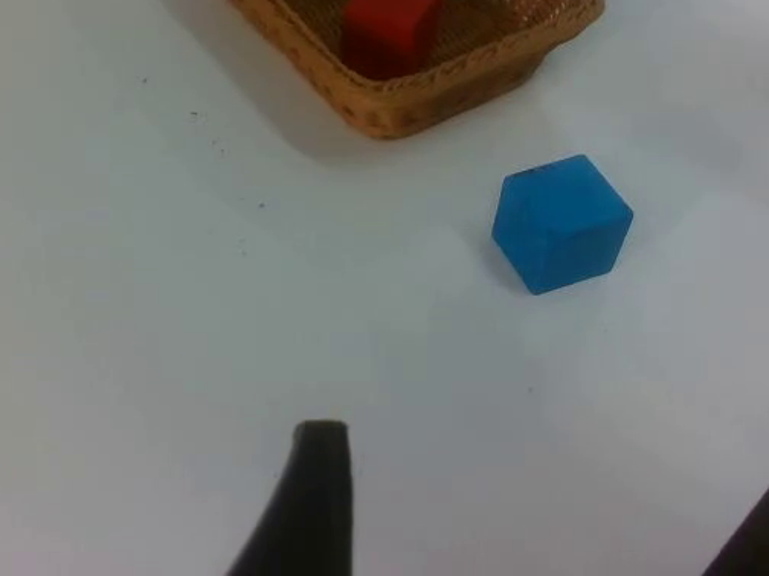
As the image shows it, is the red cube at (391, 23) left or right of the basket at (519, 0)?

left

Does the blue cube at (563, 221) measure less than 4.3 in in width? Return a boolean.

true

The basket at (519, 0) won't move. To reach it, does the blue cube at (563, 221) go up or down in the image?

up

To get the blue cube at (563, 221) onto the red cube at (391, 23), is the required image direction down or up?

up

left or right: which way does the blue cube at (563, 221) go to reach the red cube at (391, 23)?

left

